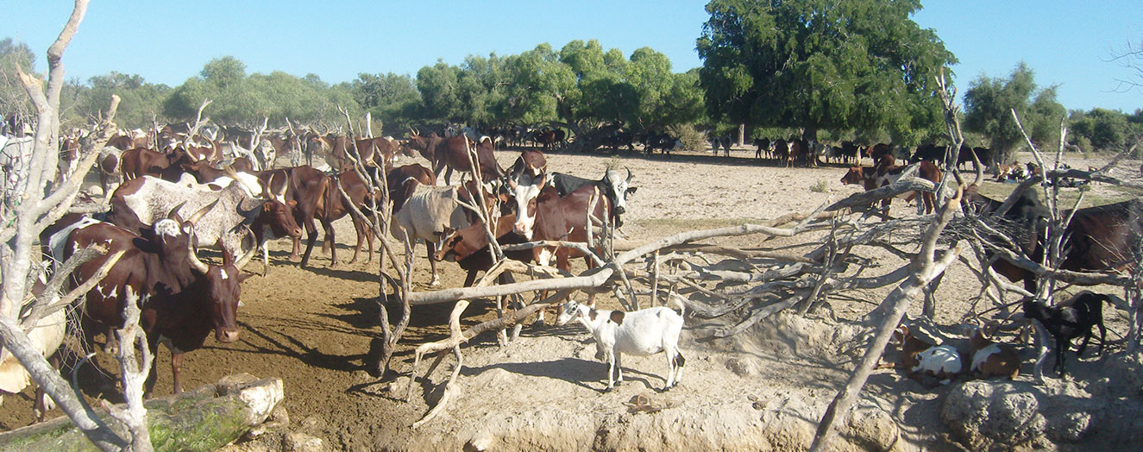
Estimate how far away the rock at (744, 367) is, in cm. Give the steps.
Edge pixels: (725, 366), (758, 366)
Physical span ≈ 29.5 cm
Span in the image = 758 - 725 = 33 px
Focal length ≈ 770 px
Distance = focal length × physical span / span in the image = 770 × 29.5 / 33 = 688.3 cm
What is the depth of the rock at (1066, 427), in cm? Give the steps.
Edge pixels: (1046, 426), (1090, 425)
Physical span ≈ 31.5 cm
Span in the image = √((1090 - 1046)² + (426 - 425)²) = 44 px
Distance = focal length × physical span / span in the image = 770 × 31.5 / 44 = 551.2 cm
